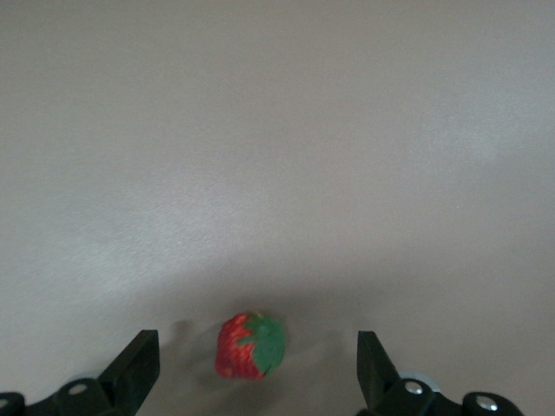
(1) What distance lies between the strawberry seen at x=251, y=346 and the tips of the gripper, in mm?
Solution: 9 mm.
